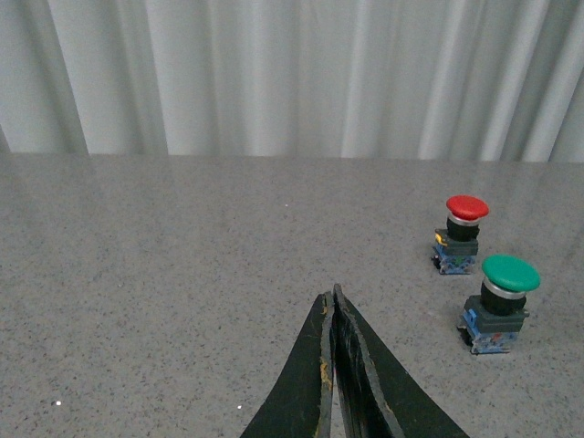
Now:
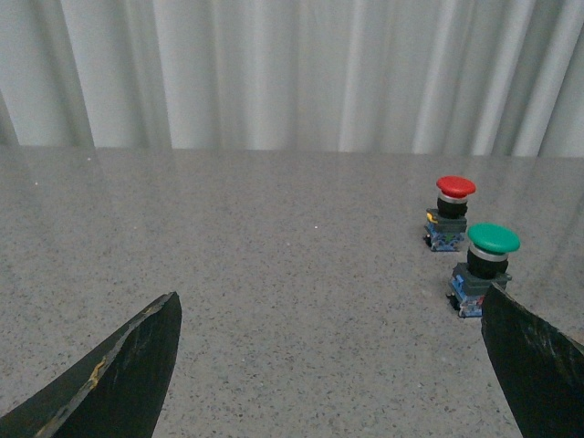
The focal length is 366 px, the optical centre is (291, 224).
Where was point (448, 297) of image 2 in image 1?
[459, 330]
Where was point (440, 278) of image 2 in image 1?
[450, 307]
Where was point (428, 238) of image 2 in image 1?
[436, 259]
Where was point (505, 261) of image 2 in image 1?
[522, 298]
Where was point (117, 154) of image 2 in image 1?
[111, 161]
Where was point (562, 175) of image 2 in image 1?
[575, 183]
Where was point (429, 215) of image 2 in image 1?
[438, 237]
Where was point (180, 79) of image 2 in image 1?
[175, 84]
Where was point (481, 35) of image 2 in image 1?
[491, 35]
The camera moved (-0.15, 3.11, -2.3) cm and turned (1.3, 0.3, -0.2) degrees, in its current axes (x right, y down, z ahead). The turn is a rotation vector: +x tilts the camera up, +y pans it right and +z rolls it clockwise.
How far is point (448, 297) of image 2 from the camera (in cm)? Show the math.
Match in image 1: (459, 330)
Lens distortion: small
With the camera's turn undone = (459, 330) rotated by (-1.3, -0.3, 0.2) degrees = (457, 339)
Parallax in y = 339 - 297 = 42 px
Pixels from centre = 339 - 224 = 115 px
Depth = (focal length * move down - pixels from centre * move ahead) / parallax = (366 * 3.11 - 115 * (-2.3)) / 42 = (1138.26 - (-264.5)) / 42 = 1402.76 / 42 = 33.4 cm
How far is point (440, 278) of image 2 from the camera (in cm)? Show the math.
Match in image 1: (450, 307)
Lens distortion: small
With the camera's turn undone = (450, 307) rotated by (-1.3, -0.3, 0.2) degrees = (448, 316)
Parallax in y = 316 - 278 = 38 px
Pixels from centre = 316 - 224 = 92 px
Depth = (focal length * move down - pixels from centre * move ahead) / parallax = (366 * 3.11 - 92 * (-2.3)) / 38 = (1138.26 - (-211.6)) / 38 = 1349.86 / 38 = 35.5 cm
